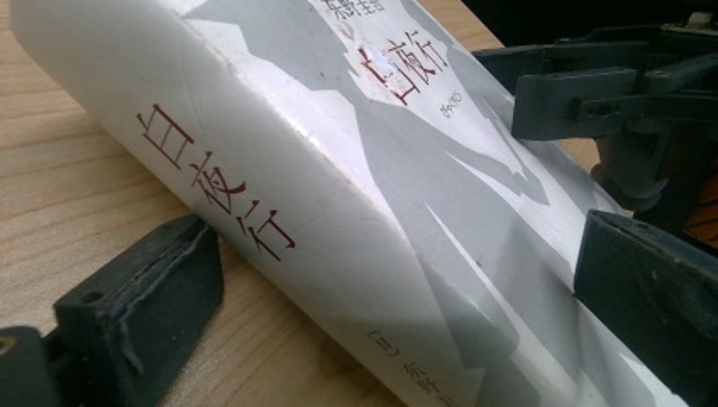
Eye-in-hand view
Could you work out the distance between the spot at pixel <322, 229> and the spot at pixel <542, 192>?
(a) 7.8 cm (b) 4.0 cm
a
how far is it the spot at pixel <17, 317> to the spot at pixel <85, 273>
1.4 cm
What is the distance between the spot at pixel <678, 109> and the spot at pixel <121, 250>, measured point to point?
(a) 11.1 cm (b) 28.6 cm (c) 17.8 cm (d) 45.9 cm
c
